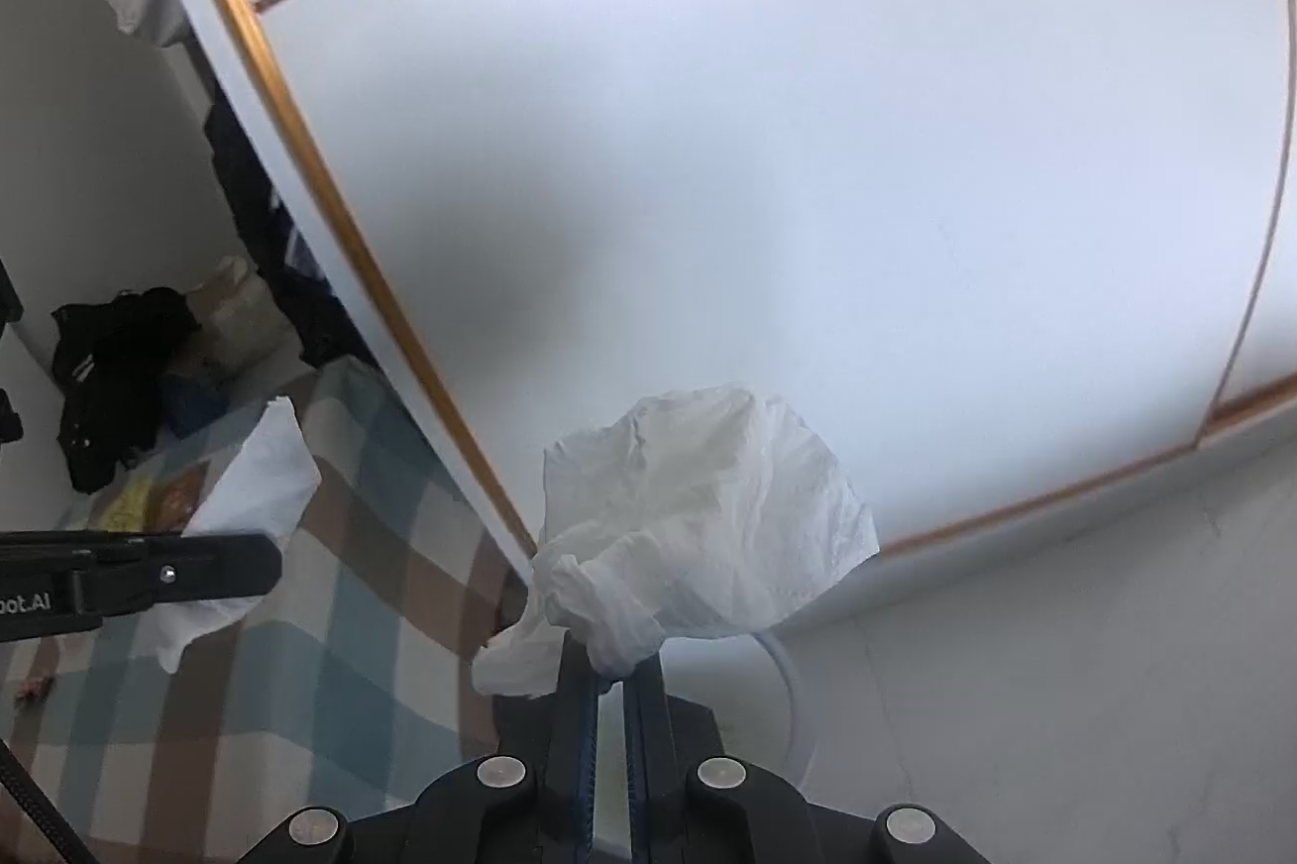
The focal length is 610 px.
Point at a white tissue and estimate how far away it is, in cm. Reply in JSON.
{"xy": [707, 512], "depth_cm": 10.4}
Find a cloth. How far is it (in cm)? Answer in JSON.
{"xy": [339, 696], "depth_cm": 27.9}
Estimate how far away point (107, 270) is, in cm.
128.3
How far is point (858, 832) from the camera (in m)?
0.068
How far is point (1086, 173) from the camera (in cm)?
26.2
